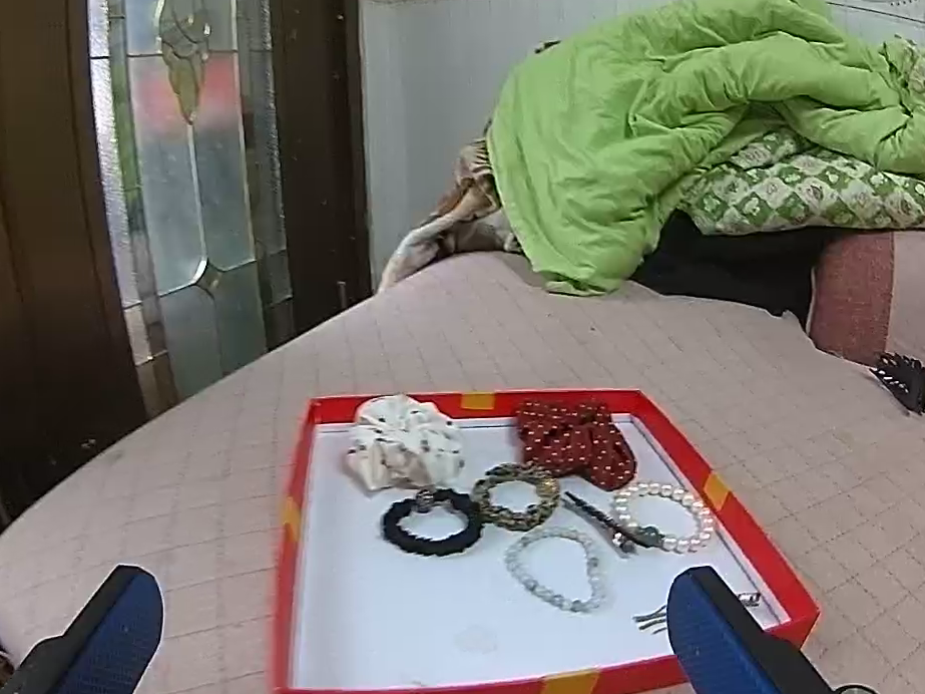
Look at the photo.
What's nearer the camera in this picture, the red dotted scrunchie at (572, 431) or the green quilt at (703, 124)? The nearer one is the red dotted scrunchie.
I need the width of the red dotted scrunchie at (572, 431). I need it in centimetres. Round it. Maybe 8 cm.
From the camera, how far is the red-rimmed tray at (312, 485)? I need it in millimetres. 405 mm, roughly.
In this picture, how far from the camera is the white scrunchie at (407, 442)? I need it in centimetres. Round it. Approximately 37 cm.
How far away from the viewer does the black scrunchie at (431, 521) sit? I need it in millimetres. Its depth is about 369 mm.
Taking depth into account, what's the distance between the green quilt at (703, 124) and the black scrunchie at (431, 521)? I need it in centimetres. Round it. 68 cm
